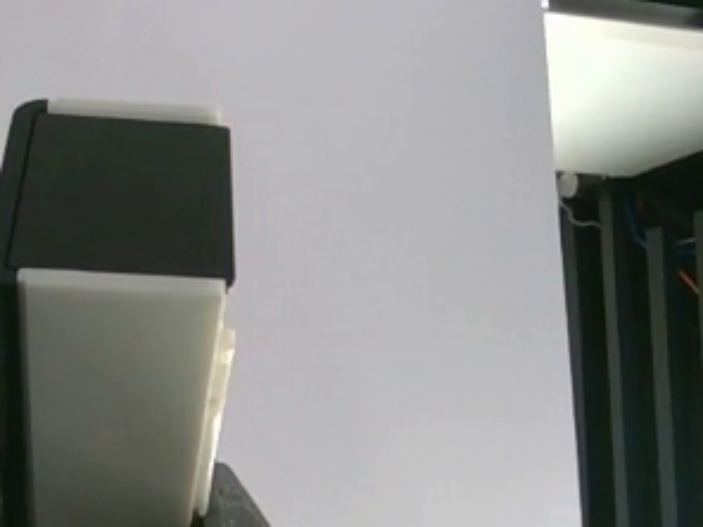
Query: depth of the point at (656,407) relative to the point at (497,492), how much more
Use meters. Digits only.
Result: 1.942
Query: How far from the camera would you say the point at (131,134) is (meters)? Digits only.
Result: 0.104
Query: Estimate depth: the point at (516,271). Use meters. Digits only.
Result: 1.123
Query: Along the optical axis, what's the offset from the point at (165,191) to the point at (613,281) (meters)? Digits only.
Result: 2.875
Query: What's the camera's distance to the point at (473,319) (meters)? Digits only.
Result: 1.092
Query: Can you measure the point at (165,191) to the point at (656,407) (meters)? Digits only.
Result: 3.048
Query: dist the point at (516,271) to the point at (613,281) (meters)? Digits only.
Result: 1.923
